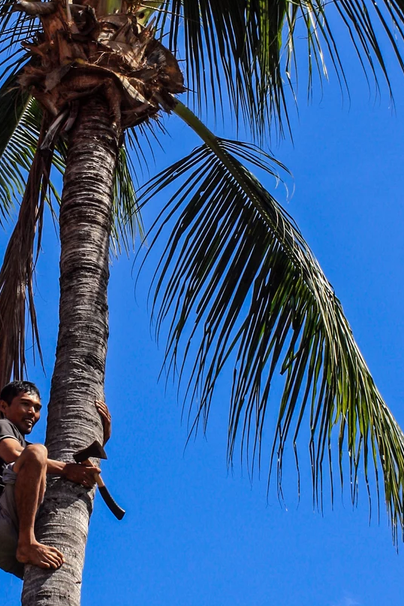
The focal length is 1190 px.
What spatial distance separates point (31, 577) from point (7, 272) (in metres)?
2.76

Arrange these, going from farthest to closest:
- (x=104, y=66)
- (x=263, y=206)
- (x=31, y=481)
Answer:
(x=263, y=206) → (x=104, y=66) → (x=31, y=481)

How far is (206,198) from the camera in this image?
7172 millimetres

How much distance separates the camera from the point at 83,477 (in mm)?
4745

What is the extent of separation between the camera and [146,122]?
20.8 ft

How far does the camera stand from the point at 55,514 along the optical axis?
15.4ft

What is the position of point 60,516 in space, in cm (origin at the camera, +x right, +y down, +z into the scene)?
(-56, 85, 469)

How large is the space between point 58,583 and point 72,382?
951mm

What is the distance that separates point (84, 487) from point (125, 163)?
4096mm

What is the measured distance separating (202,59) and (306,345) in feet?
6.77

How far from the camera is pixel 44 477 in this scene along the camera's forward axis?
15.2 feet

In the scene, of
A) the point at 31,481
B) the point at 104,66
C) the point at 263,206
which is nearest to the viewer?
the point at 31,481

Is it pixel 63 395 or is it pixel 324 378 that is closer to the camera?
pixel 63 395

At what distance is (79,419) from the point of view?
503 cm

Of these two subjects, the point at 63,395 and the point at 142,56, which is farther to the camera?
the point at 142,56

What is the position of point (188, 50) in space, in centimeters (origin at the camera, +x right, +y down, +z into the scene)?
(-9, -161, 771)

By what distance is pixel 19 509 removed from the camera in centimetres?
460

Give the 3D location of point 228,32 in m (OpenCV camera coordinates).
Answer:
(0.16, -1.68, 7.53)

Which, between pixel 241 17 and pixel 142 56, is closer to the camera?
pixel 142 56

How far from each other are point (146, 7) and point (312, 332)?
6.57 ft

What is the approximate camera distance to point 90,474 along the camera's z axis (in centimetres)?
475

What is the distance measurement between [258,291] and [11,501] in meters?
2.62

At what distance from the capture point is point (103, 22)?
5913 millimetres
